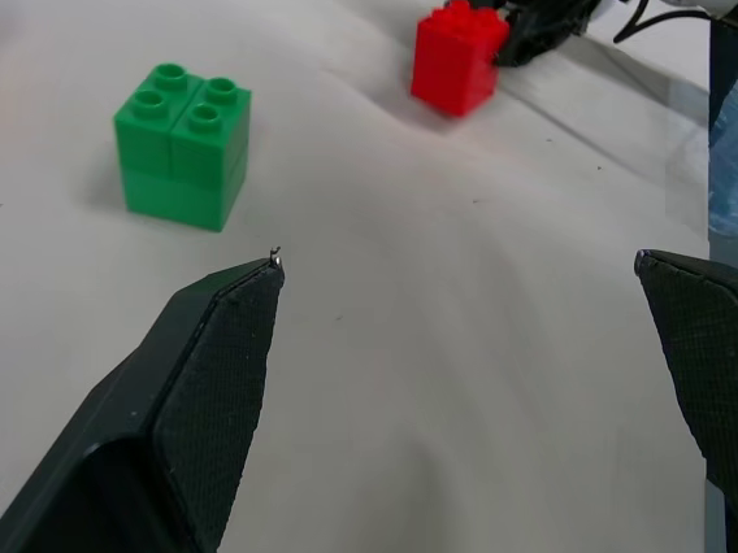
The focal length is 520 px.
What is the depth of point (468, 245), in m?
0.207
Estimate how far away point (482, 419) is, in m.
0.157
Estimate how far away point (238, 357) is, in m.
0.078
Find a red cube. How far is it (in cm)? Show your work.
Position in the image: (460, 38)
Edge pixels: (443, 111), (470, 4)
Span in the image = sqrt((470 - 443)^2 + (111 - 4)^2) = 110 px
Physical span ≈ 5.4 cm
Distance = focal length * physical span / span in the image = 520 * 5.4 / 110 = 25.5 cm
